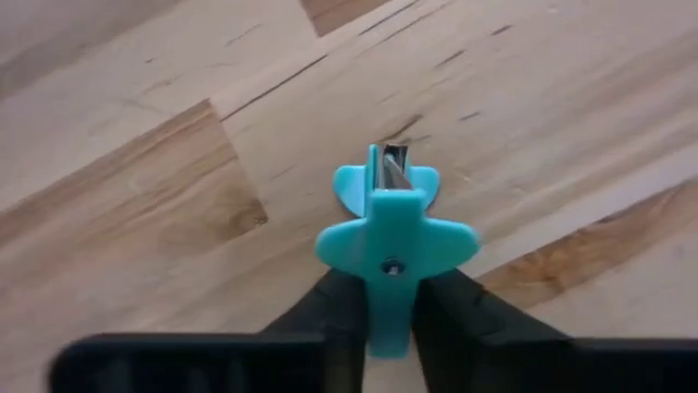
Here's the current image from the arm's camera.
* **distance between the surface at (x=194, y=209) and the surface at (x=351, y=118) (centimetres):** 6
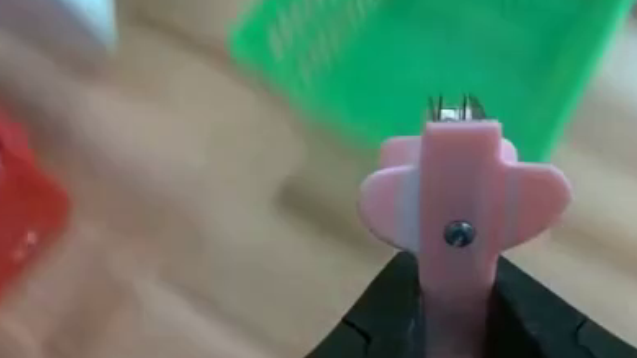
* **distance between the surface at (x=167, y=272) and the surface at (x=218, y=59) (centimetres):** 10
